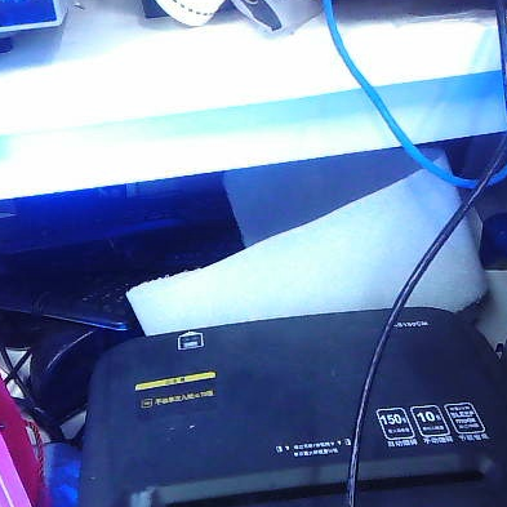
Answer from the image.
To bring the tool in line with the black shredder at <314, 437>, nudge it right.
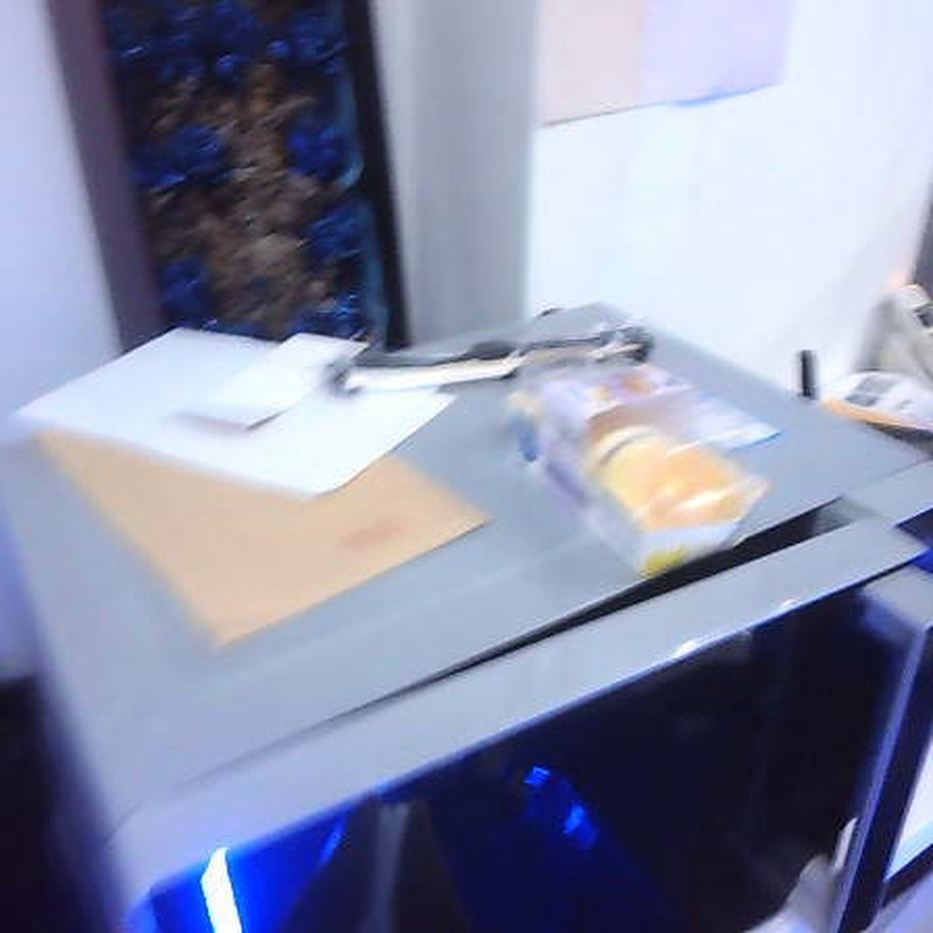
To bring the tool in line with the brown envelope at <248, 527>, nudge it left.
